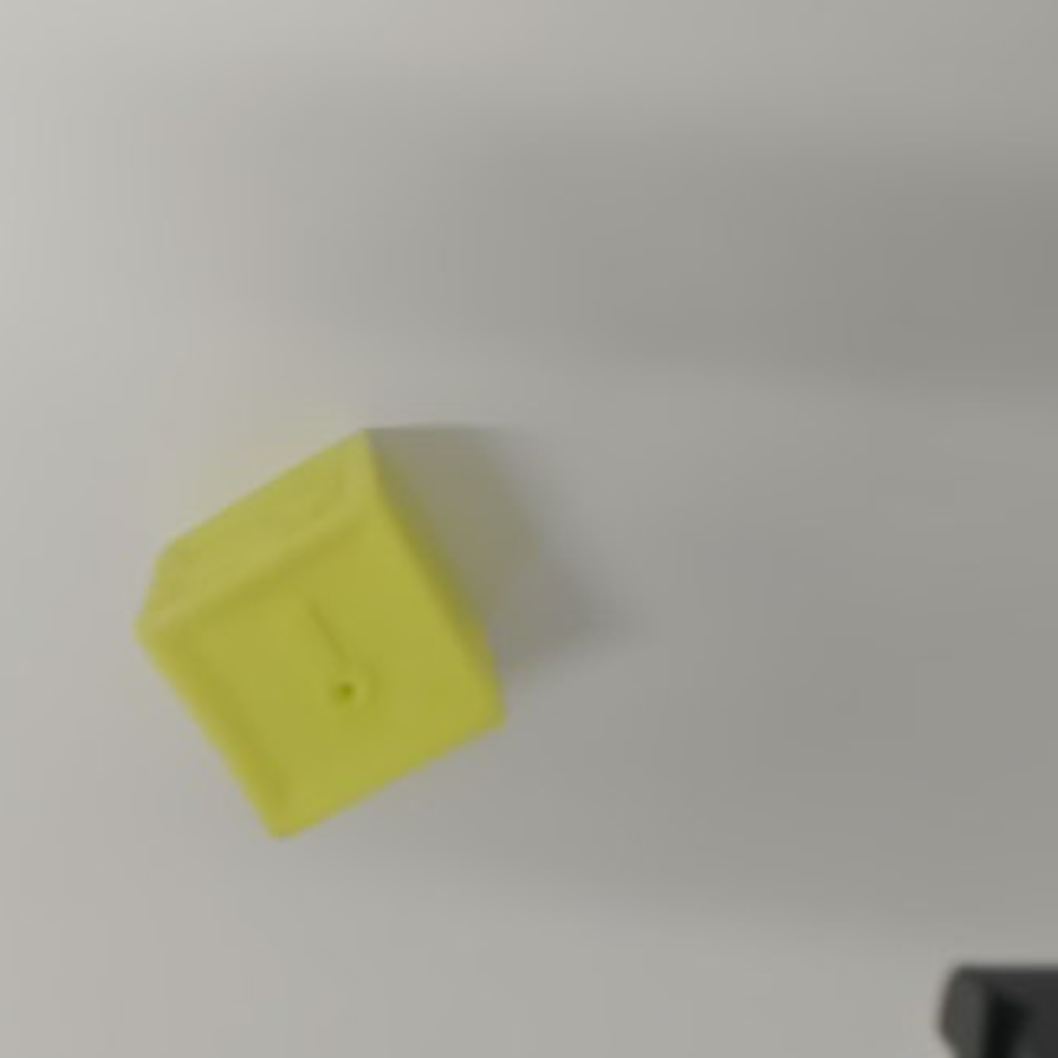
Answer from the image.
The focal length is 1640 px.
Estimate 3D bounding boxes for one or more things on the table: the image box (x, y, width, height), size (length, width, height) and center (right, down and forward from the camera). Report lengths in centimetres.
yellow cube: [140, 435, 363, 399], [5.6, 5.5, 5.3], [-4.2, 1.8, 33.5] cm

